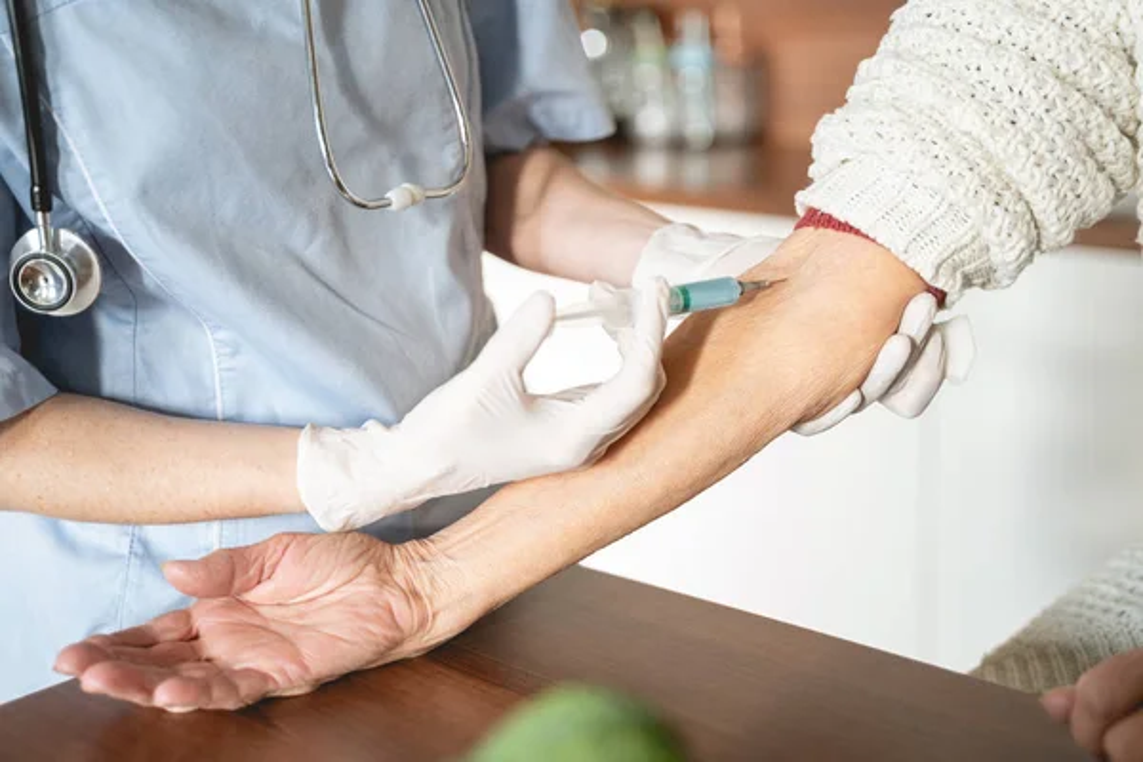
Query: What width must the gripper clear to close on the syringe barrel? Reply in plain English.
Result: Probably around 0.015 m.
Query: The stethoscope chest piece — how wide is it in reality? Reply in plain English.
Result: I'd estimate 0.046 m.
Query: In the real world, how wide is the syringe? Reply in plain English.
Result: It's about 0.014 m across.
